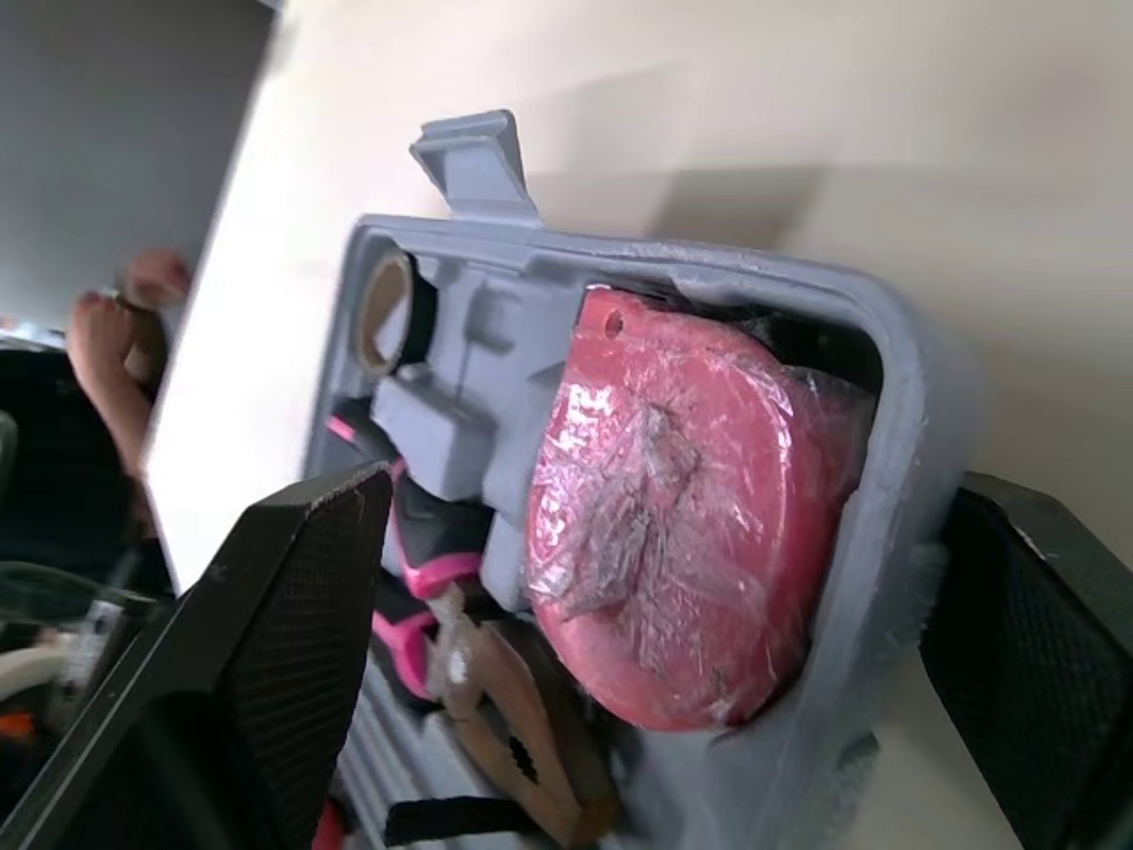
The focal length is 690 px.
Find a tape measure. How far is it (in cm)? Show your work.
Location: (682, 514)
Opposite edges: (625, 719), (739, 324)
Size in pixels = sqrt((739 - 625)^2 + (719 - 324)^2) = 411 px
Actual size: about 5.5 cm
Depth = focal length * actual size / size in pixels = 690 * 5.5 / 411 = 9.2 cm
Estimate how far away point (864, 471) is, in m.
0.072
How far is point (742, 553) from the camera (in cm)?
7.9
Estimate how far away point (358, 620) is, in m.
0.086
